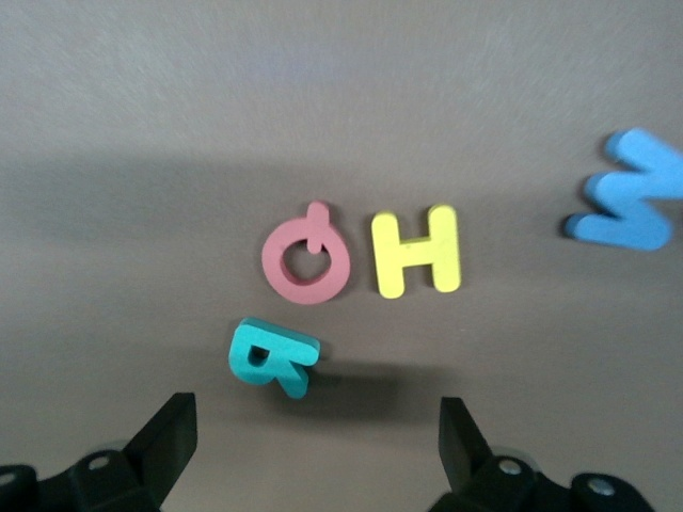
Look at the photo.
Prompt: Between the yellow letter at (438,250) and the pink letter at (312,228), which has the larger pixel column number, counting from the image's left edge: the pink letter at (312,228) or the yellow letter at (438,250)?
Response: the yellow letter

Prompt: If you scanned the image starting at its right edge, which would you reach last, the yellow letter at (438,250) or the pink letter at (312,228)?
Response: the pink letter

